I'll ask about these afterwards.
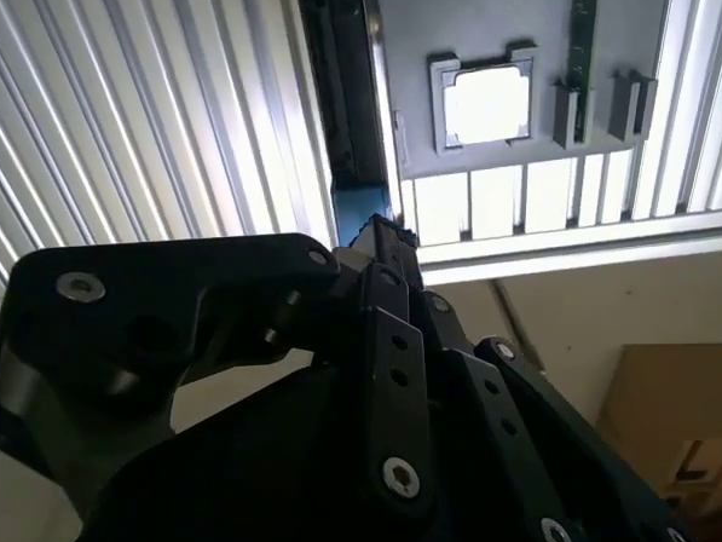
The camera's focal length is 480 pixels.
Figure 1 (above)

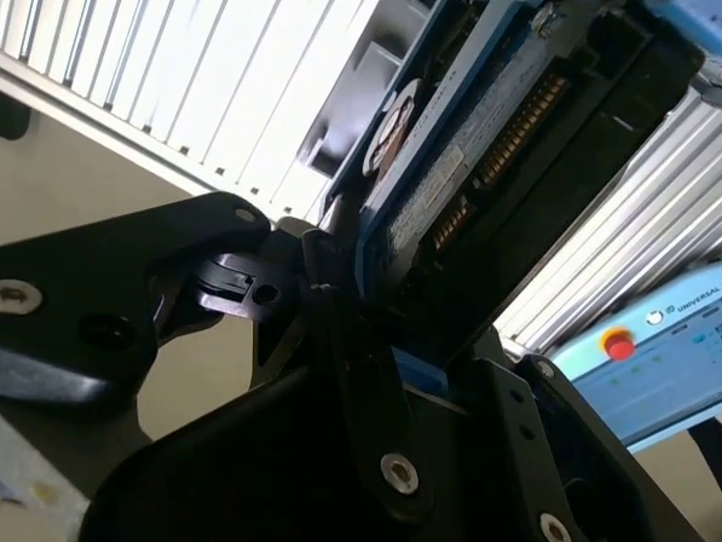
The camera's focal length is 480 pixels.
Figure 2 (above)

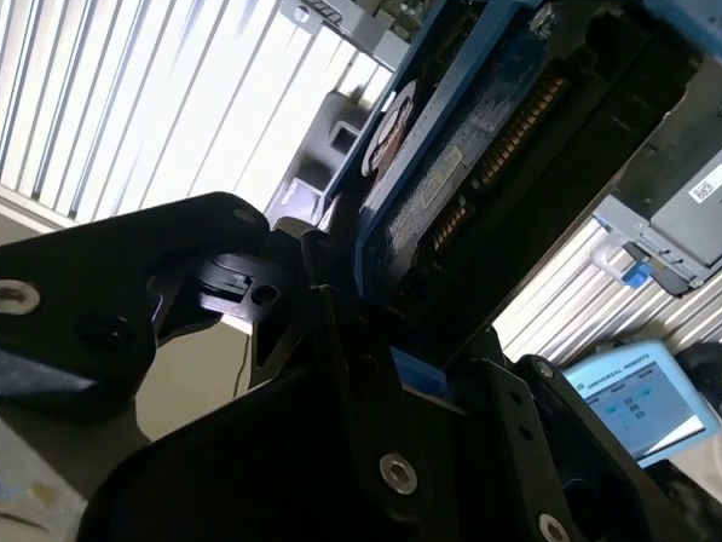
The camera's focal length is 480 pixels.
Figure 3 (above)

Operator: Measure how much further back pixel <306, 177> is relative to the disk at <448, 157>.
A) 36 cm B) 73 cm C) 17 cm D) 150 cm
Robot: A)
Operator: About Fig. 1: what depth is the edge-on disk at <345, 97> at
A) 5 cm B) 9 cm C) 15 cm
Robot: C)
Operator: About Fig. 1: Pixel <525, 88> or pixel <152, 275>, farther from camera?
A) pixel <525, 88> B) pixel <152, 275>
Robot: A)
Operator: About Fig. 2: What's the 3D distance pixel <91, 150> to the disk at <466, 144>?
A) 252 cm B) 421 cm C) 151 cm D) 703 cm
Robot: C)
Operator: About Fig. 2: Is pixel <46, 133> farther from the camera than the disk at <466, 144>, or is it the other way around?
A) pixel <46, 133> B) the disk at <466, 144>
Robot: A)
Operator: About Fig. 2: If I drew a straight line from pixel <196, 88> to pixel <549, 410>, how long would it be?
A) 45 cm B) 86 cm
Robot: A)
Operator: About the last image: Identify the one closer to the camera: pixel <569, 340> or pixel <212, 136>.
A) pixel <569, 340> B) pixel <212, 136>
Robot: B)
